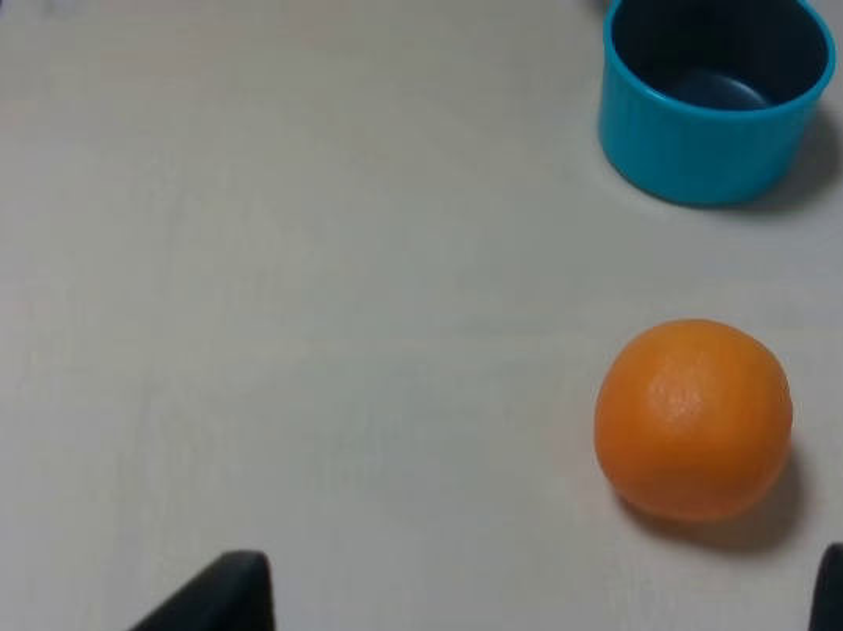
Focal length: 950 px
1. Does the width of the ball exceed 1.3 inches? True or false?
True
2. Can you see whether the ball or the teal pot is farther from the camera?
I think the teal pot.
